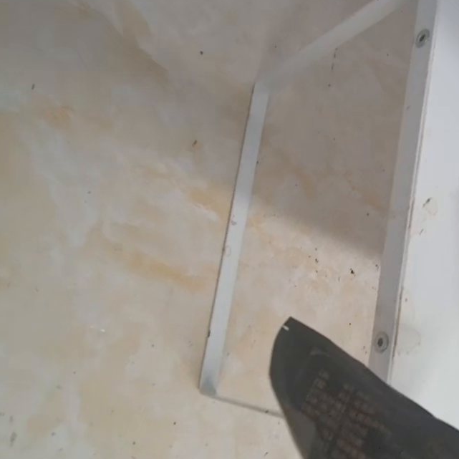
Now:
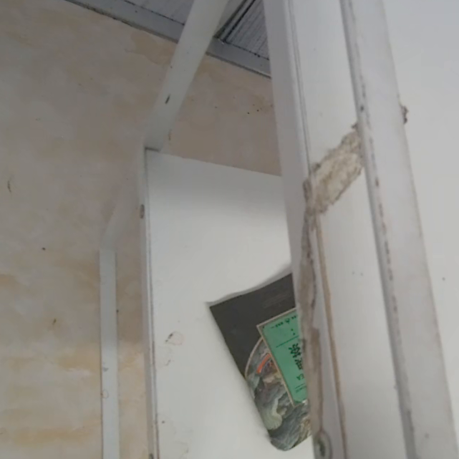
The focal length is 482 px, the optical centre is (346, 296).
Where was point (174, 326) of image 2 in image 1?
[431, 192]
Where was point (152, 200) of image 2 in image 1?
[439, 30]
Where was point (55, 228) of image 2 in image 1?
[218, 35]
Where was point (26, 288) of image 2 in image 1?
[175, 92]
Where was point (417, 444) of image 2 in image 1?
moved
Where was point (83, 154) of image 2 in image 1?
out of view
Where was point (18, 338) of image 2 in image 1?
[154, 146]
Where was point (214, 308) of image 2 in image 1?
out of view
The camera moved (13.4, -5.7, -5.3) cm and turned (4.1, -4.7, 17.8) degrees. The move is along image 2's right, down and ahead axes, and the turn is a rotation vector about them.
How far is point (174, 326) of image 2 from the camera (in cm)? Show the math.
Same point in image 1: (431, 192)
Lens distortion: small, but non-square pixels can throw off triangulation
Depth by eye ≈ 25.9 cm
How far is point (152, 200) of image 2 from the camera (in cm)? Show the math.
Same point in image 1: (439, 30)
Lens distortion: small, but non-square pixels can throw off triangulation
Depth by eye ≈ 27.0 cm
